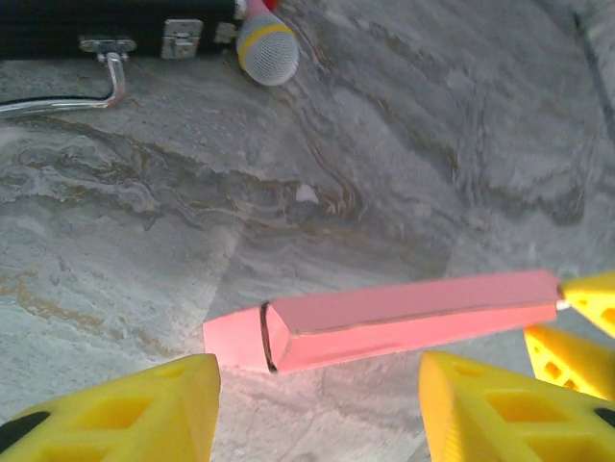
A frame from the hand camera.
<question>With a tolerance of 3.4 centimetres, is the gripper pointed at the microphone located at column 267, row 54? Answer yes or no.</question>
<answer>No</answer>
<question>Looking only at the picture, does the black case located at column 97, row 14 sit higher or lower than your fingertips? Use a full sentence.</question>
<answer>In the picture, the black case located at column 97, row 14 appears higher than the fingertips.</answer>
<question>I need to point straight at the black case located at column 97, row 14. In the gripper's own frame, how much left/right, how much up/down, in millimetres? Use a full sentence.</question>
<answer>The alignment correction needed for the black case located at column 97, row 14 in the gripper's frame is 140 millimetres to the left and 94 millimetres up.</answer>
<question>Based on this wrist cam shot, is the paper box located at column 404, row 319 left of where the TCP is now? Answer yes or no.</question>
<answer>No</answer>
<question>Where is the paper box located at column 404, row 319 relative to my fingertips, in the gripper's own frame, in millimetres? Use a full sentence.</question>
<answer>Measured from the fingertips in gripper coordinates, the paper box located at column 404, row 319 lies 39 millimetres to the right, 35 millimetres down and 66 millimetres forward.</answer>
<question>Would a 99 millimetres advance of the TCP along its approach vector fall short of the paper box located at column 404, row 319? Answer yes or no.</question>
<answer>No</answer>
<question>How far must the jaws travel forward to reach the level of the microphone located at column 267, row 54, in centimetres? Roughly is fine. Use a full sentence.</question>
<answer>The fingertips would come level with the microphone located at column 267, row 54 after a forward move of 27 centimetres.</answer>
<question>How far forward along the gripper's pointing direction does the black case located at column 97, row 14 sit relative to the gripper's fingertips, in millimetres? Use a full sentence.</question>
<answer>The approach depth from the fingertips to the black case located at column 97, row 14 is about 203 millimetres.</answer>
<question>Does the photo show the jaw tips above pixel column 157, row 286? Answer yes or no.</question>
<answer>No.</answer>
